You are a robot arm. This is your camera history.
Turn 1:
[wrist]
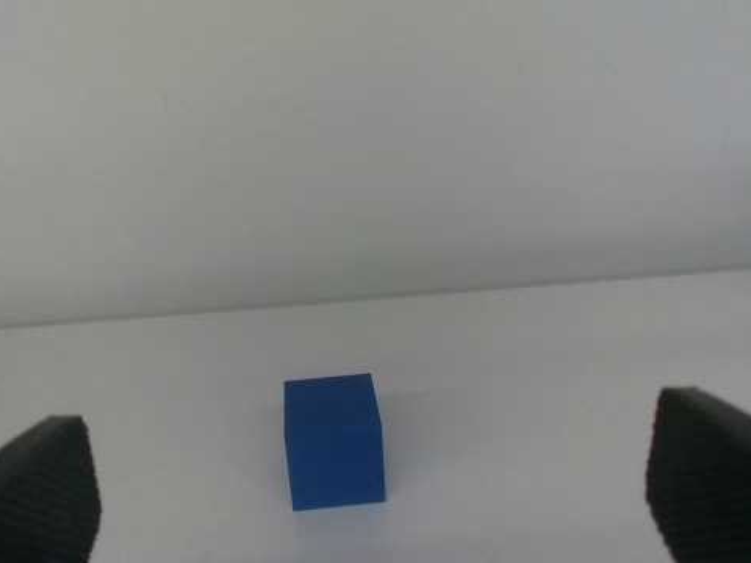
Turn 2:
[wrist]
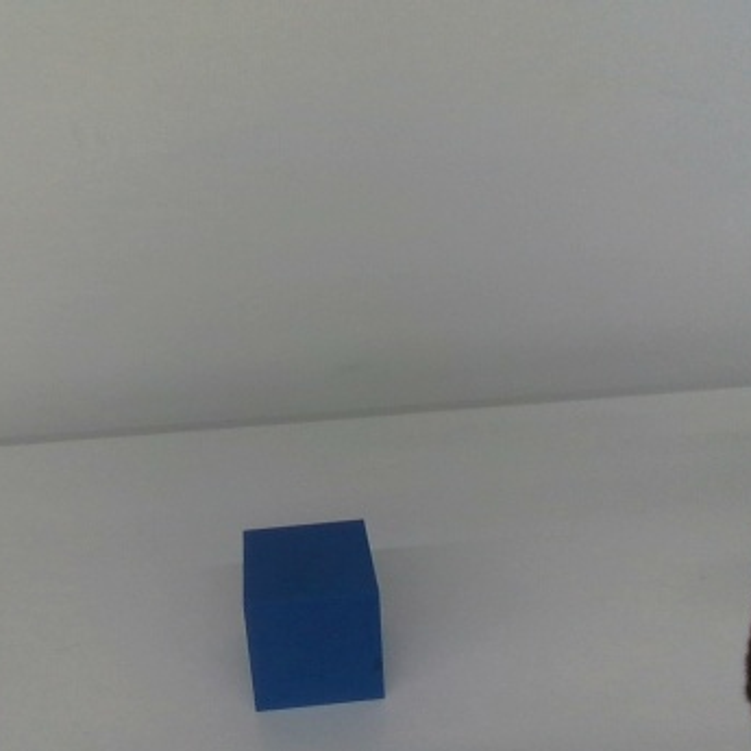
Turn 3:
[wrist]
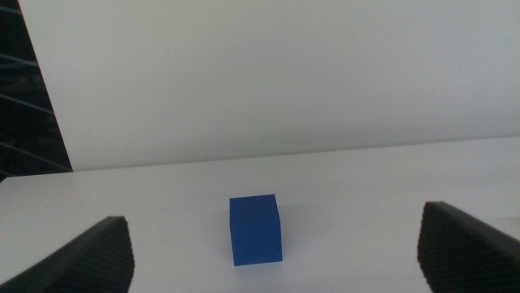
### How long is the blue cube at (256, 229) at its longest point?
Approximately 0.068m.

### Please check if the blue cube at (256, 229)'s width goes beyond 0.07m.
No.

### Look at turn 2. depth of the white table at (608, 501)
Approximately 0.494m.

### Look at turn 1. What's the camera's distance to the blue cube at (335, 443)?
Approximately 0.355m.

